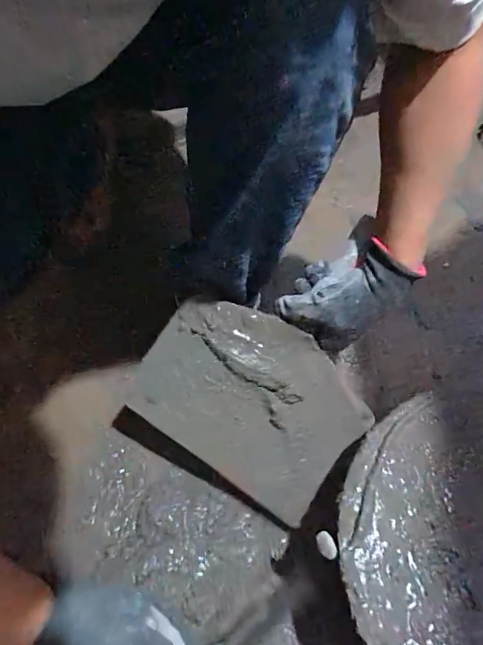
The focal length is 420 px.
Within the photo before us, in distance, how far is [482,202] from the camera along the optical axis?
779 mm

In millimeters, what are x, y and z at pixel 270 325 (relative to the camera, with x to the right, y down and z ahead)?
(33, 3, 465)

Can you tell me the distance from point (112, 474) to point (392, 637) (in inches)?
13.36

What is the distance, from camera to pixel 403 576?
0.344 meters

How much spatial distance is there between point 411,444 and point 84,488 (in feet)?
1.236

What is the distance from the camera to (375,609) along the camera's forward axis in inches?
13.14

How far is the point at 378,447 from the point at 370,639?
149 mm

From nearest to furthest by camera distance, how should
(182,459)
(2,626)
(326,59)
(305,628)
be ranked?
(326,59) → (2,626) → (305,628) → (182,459)

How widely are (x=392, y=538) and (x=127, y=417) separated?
13.37 inches

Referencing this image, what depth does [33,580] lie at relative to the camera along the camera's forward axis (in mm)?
317

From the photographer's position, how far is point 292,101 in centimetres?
27.3

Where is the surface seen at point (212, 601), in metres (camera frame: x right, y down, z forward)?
(-0.030, 0.288, 0.432)

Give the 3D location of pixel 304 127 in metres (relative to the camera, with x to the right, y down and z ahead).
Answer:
(0.044, -0.135, 0.289)

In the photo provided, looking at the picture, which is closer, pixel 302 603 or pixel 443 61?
pixel 443 61

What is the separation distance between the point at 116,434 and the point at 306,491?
248mm

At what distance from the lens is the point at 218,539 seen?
1.525 ft

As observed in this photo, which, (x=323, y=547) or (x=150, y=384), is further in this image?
(x=150, y=384)

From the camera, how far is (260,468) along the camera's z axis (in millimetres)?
460

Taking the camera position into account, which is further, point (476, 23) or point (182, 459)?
point (182, 459)

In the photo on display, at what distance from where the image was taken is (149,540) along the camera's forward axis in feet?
1.533

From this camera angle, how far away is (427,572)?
13.62 inches

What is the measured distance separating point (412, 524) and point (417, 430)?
8.8 cm

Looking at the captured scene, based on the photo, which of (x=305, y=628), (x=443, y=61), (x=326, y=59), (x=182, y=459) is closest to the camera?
(x=326, y=59)
